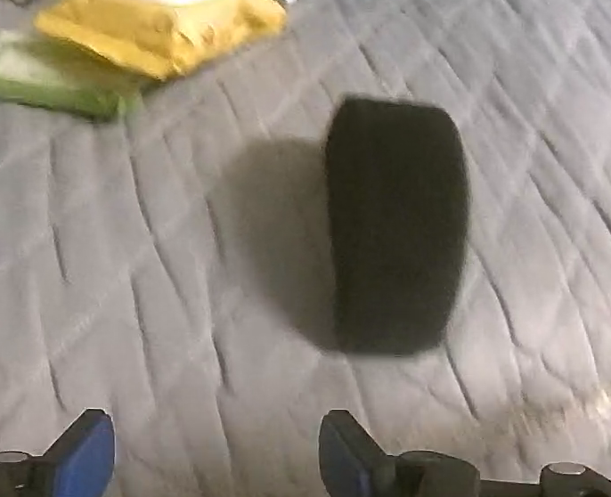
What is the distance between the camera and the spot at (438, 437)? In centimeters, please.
about 27.2 cm

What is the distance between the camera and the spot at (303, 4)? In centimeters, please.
about 44.8 cm

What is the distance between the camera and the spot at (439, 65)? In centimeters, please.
about 42.3 cm

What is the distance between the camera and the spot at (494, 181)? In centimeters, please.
about 36.0 cm

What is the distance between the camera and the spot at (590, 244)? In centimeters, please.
about 34.4 cm

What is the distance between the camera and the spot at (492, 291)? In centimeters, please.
about 31.2 cm

